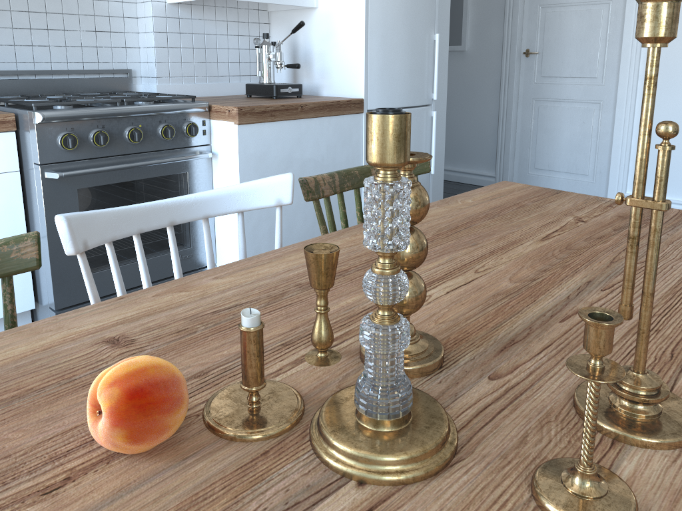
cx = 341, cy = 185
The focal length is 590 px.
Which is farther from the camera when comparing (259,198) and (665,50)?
(665,50)

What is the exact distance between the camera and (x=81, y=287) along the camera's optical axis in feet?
7.16

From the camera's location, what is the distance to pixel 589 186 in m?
4.53

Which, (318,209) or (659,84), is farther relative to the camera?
(659,84)

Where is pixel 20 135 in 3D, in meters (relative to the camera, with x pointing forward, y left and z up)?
(2.09, 1.14, 0.18)

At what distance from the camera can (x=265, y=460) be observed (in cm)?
52

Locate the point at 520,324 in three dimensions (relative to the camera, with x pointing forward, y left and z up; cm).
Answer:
(79, -24, -19)

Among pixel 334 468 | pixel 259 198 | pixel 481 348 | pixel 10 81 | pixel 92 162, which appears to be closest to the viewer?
pixel 334 468

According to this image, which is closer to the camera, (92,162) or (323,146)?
(92,162)

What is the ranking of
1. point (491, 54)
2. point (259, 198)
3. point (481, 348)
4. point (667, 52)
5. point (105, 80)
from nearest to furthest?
point (481, 348)
point (259, 198)
point (105, 80)
point (667, 52)
point (491, 54)

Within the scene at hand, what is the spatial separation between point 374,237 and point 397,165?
0.22 feet

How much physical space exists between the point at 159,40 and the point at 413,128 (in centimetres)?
138

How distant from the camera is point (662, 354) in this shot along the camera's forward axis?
2.32ft

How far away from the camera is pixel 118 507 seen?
46 centimetres

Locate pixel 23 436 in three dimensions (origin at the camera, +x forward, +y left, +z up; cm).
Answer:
(55, 30, -24)

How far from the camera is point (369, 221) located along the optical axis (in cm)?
50

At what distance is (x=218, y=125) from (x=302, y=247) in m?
1.48

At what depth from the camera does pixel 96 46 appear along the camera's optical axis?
275cm

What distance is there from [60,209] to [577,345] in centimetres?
187

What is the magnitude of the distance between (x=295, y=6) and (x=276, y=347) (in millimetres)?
2665

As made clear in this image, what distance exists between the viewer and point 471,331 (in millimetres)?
770

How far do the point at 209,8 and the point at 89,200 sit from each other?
130cm

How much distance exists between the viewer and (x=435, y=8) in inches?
128
